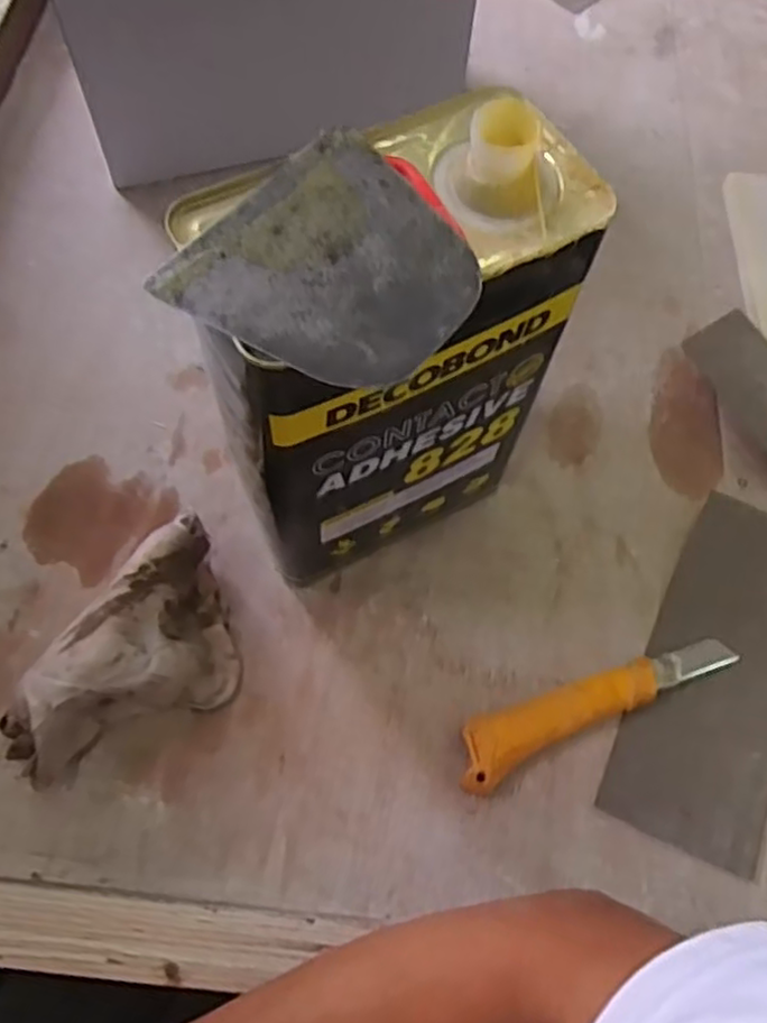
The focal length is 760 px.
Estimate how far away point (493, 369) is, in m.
0.349
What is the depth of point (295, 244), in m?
0.281
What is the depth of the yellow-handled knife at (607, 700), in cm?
45.4
